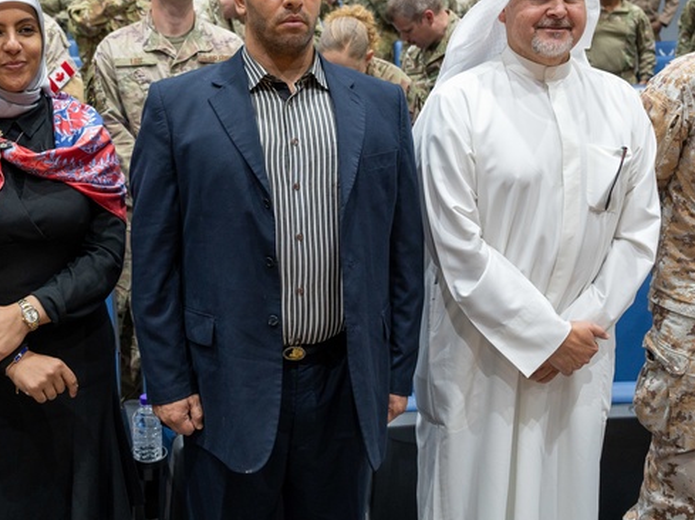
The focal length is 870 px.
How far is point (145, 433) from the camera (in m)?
2.34
